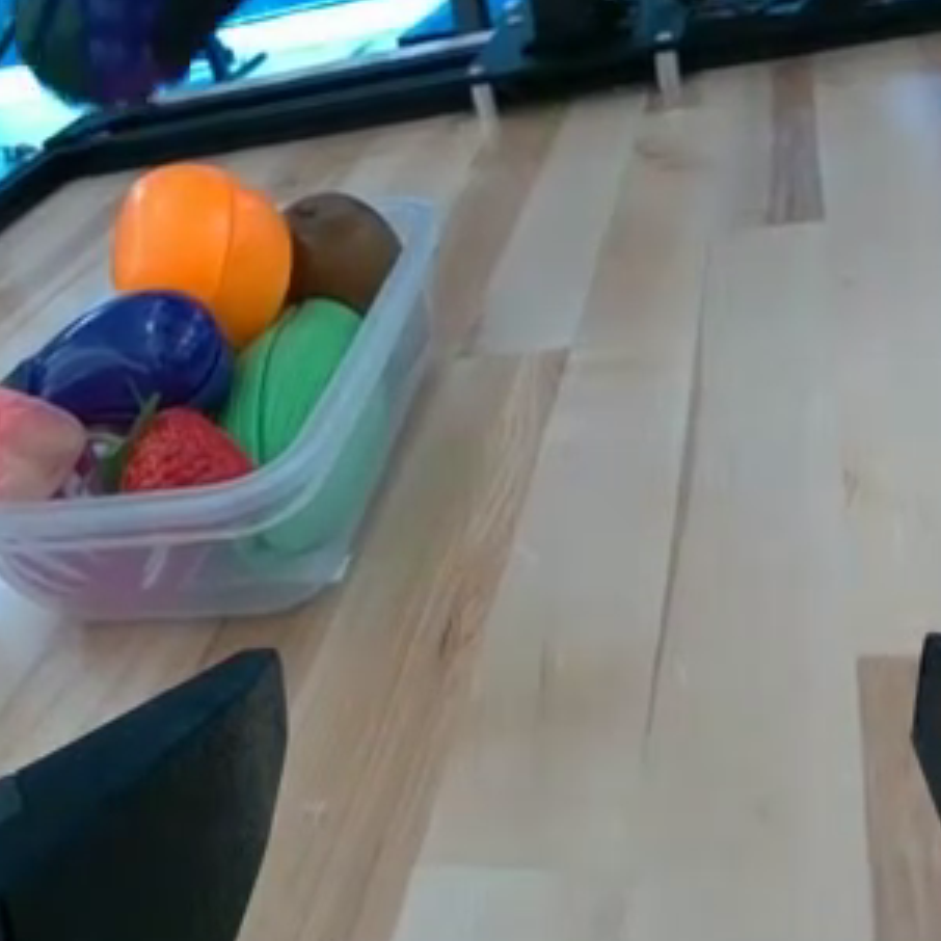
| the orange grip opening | 3.6 centimetres |
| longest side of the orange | 5.2 centimetres |
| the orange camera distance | 28.0 centimetres |
